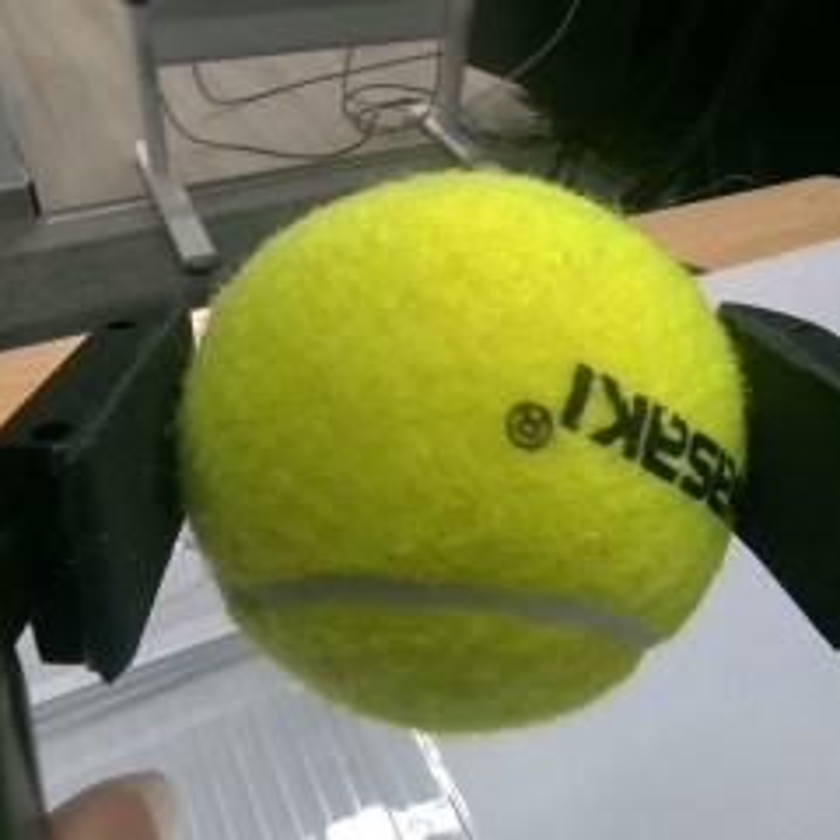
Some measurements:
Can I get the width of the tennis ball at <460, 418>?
69 millimetres

